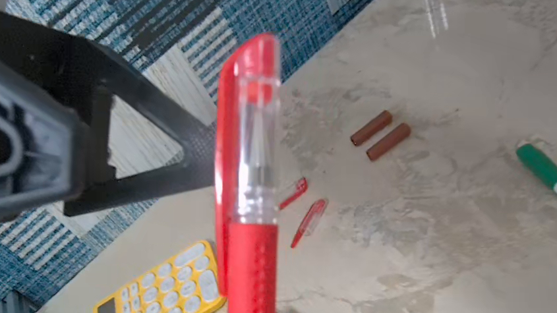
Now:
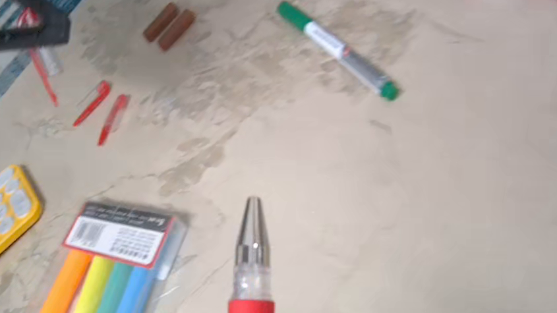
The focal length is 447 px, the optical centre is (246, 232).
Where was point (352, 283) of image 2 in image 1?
out of view
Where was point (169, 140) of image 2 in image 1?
[369, 267]
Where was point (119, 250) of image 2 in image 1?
out of view
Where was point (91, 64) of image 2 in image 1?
[291, 153]
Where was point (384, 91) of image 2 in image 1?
out of view
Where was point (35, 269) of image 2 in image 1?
out of view
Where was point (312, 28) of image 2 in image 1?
out of view
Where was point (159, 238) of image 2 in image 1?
out of view
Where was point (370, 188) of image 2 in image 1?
out of view
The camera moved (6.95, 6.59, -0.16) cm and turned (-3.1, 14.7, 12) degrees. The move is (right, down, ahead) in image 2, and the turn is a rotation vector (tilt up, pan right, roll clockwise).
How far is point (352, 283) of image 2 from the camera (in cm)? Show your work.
Same point in image 1: out of view, so can't triangulate
Estimated depth ≈ 25.0 cm
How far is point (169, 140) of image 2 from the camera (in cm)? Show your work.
Same point in image 1: (369, 267)
Lens distortion: small, but non-square pixels can throw off triangulation
Estimated depth ≈ 36.7 cm
